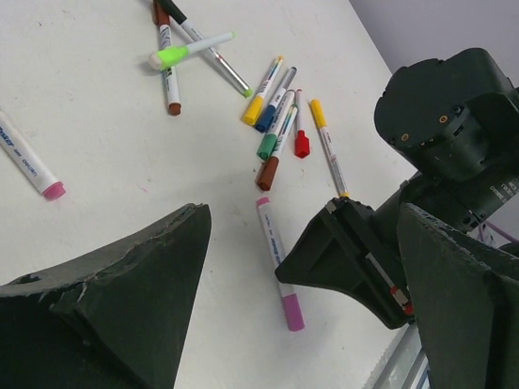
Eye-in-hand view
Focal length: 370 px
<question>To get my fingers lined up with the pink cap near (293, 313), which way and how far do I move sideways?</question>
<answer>left 0.007 m</answer>
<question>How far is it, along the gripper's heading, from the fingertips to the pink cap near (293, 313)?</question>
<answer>0.025 m</answer>
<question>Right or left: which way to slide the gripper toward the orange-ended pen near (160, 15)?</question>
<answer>left</answer>
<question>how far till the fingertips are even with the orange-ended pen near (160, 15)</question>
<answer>0.262 m</answer>
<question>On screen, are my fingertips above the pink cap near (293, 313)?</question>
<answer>yes</answer>
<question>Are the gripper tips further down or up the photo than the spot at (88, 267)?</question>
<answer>up</answer>
